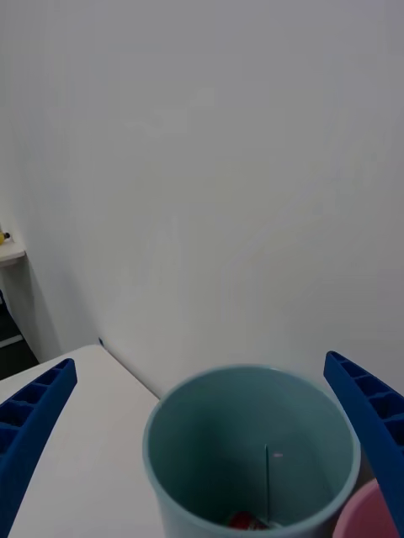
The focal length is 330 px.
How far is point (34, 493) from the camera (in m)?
0.466
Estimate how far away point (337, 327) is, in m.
0.291
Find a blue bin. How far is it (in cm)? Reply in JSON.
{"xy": [252, 455], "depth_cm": 36.7}
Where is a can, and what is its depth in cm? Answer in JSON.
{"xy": [247, 520], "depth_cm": 38.8}
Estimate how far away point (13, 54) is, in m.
0.803
